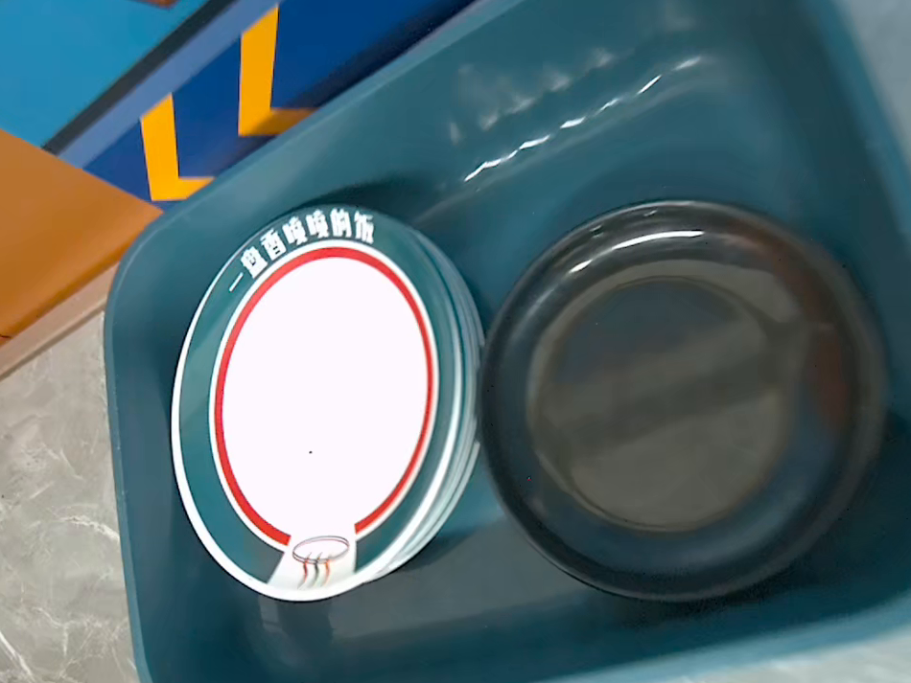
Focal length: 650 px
Is the black plate's width under 9 centimeters?
Options: Yes | No
Answer:
No
the depth at the black plate?
Options: 26.8 centimeters | 13.3 centimeters
Answer:
26.8 centimeters
